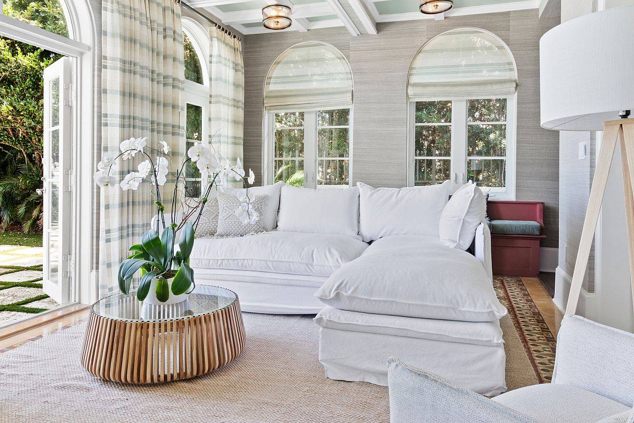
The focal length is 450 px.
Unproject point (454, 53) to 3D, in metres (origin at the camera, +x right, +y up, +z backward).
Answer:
(1.57, 1.82, -5.17)

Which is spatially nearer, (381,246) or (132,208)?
(381,246)

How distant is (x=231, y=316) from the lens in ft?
7.41

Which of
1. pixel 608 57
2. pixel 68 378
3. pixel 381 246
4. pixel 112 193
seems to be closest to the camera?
pixel 608 57

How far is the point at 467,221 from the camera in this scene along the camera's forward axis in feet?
9.45

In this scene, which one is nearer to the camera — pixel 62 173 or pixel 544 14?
pixel 62 173

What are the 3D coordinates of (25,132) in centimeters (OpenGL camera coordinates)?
(-436, 117, -673)

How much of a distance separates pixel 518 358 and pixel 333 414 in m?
1.18

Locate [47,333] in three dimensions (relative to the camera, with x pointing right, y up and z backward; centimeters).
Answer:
(-167, -76, -279)

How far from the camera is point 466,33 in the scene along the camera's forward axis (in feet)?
16.9

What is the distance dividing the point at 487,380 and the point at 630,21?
4.79 ft

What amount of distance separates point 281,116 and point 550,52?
15.0ft

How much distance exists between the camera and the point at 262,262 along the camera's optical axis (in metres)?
3.11

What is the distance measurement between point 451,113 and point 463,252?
3.06 meters

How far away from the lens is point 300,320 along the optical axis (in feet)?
10.1

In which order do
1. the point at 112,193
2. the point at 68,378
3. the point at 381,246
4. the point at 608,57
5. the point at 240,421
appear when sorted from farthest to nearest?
1. the point at 112,193
2. the point at 381,246
3. the point at 68,378
4. the point at 240,421
5. the point at 608,57

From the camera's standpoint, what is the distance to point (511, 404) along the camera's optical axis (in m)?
1.09

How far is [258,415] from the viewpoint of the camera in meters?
1.83

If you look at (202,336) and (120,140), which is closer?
(202,336)

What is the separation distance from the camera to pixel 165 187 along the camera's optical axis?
414 centimetres

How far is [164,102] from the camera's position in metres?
4.06

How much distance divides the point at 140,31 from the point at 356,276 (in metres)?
2.93

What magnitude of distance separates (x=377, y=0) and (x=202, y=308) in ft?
12.8
